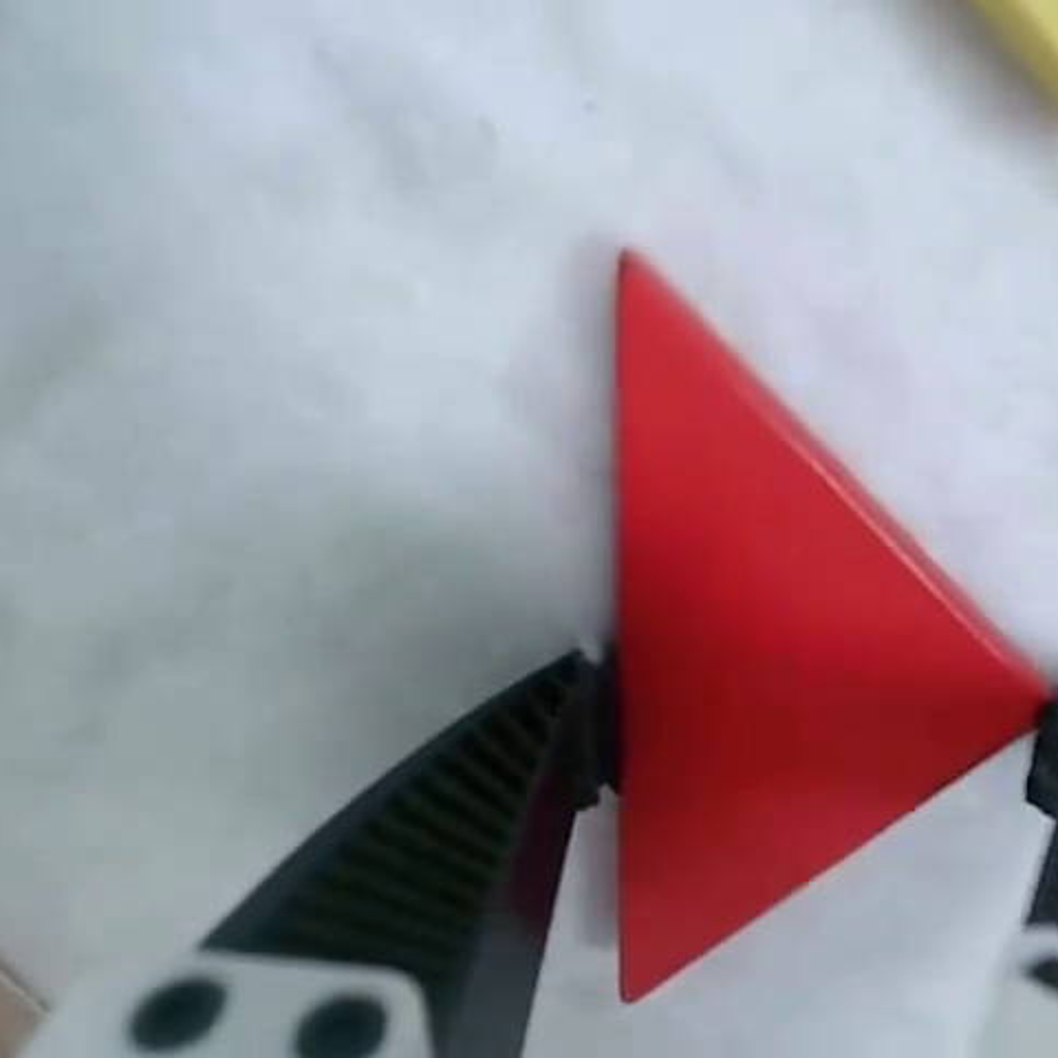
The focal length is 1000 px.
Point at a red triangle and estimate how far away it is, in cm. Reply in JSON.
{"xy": [816, 682], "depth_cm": 11.0}
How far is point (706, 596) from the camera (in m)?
0.107
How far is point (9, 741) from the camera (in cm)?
13.3
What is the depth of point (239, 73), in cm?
9.2
